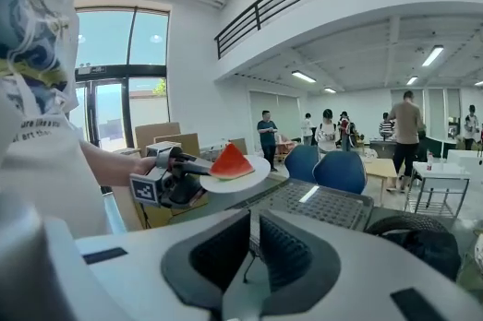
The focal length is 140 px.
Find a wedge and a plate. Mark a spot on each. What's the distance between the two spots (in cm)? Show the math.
Wedge: pixel (232, 160), depth ~ 27.6 cm
Plate: pixel (248, 176), depth ~ 27.5 cm
Gap in the image plane ~ 4.6 cm
Depth gap = 27.6 - 27.5 = 0.1 cm
Distance = sqrt(gap in the image plane**2 + depth gap**2) = sqrt(4.6**2 + 0.1**2) = 4.6 cm
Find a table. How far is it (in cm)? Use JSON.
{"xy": [318, 203], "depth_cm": 71.4}
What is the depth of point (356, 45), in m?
2.133
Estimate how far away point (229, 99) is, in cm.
387.0
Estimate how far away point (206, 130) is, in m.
3.480
